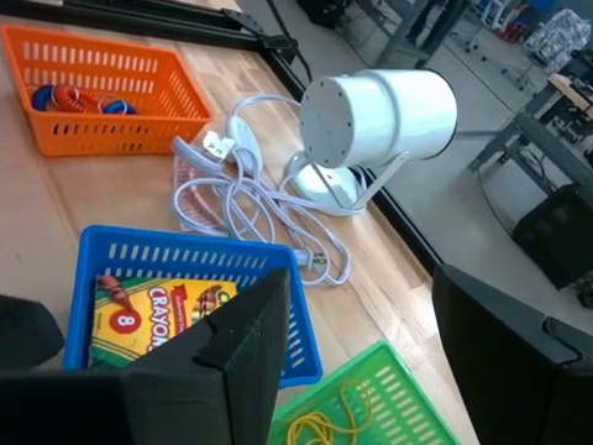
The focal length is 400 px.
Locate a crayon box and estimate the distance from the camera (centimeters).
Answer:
(156,314), 27.5 centimeters

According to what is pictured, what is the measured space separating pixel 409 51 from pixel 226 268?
3.52 meters

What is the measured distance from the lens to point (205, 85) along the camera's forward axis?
1.743ft

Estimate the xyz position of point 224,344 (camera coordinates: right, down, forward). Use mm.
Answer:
(-12, 20, 66)

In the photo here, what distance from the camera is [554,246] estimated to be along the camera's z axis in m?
2.37

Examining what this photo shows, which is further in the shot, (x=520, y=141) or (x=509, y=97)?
(x=509, y=97)

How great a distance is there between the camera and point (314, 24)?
10.523ft

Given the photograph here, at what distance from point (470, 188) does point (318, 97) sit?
2645 millimetres

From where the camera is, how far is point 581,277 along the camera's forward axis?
226.3 cm

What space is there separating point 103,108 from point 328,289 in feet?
0.93

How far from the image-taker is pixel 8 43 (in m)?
0.34

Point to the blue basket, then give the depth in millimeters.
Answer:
(193, 297), 296 millimeters

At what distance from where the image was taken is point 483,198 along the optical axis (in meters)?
2.75

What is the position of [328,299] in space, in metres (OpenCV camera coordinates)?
(0.032, 0.076, 0.397)

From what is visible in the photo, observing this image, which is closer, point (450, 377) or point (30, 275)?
point (30, 275)

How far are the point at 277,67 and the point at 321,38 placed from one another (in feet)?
8.84

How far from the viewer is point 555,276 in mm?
2384

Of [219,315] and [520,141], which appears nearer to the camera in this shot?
[219,315]

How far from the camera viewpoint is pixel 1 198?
1.046 ft
